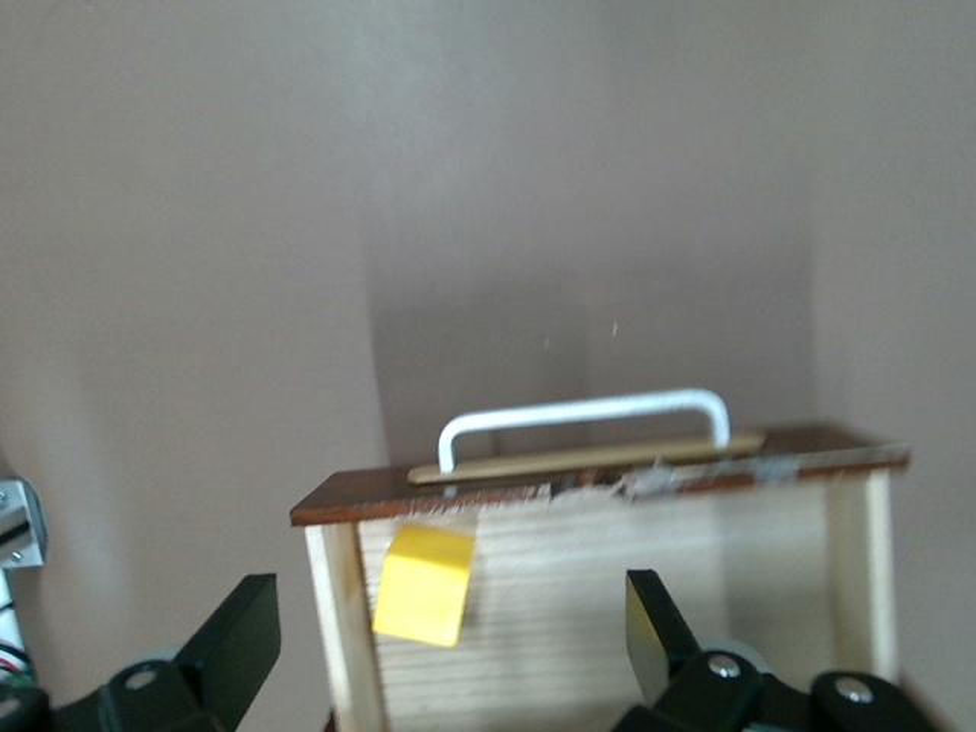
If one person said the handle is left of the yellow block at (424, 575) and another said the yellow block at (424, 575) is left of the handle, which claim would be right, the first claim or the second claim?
the second claim
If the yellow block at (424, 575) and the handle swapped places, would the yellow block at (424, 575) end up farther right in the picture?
yes
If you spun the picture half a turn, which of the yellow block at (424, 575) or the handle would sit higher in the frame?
the yellow block
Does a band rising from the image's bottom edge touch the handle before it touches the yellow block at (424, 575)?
no
